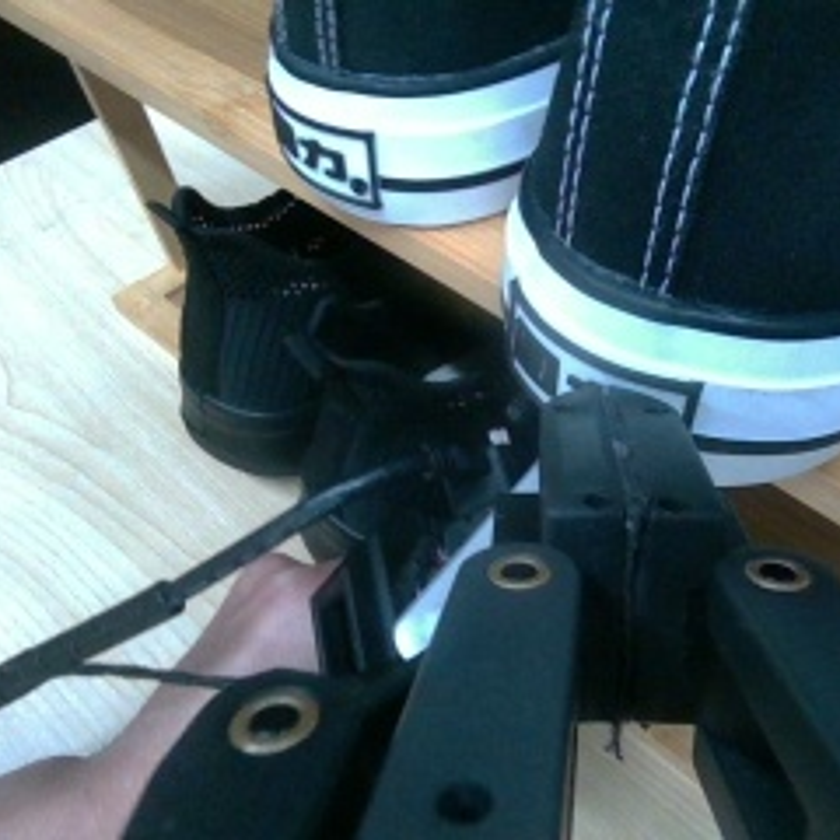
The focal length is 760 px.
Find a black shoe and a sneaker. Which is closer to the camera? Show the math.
Black shoe: pixel (264, 250), depth ≈ 27.2 cm
Sneaker: pixel (813, 162), depth ≈ 10.9 cm
Compare the depths: 10.9 < 27.2
Closer to the camera: sneaker
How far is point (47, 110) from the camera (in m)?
0.574
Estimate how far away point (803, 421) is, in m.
0.108
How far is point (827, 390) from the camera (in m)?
0.112
